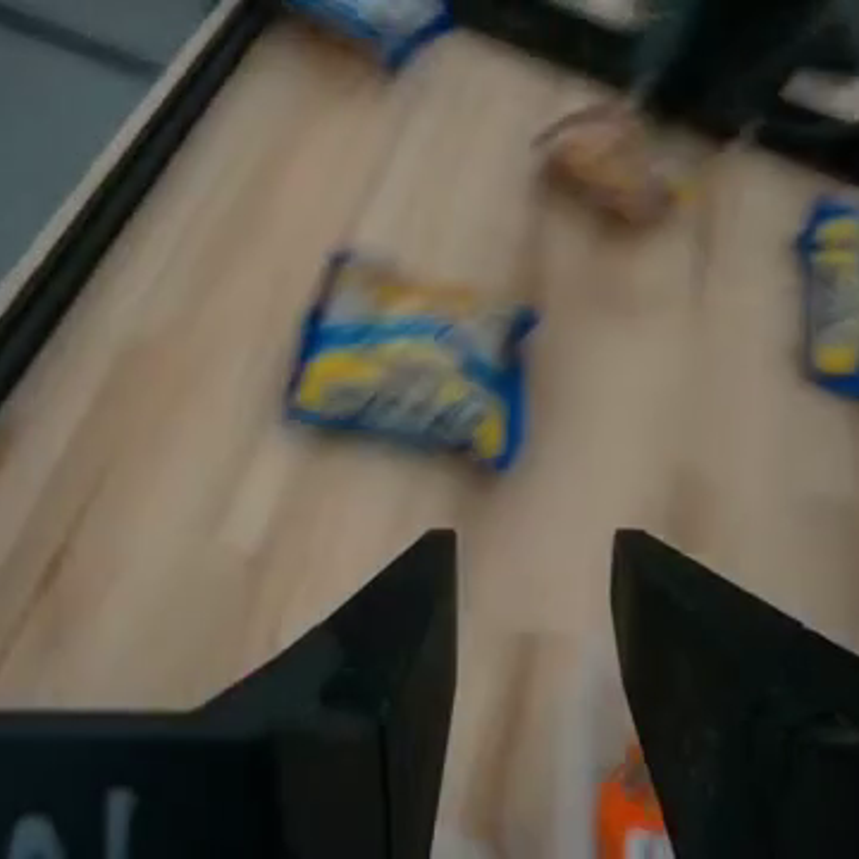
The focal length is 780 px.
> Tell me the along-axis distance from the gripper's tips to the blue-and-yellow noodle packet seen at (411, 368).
33.3 centimeters.
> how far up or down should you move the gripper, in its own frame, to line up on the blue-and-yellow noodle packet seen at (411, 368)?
Down by 5.9 centimeters.
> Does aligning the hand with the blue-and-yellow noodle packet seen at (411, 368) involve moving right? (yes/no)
No.
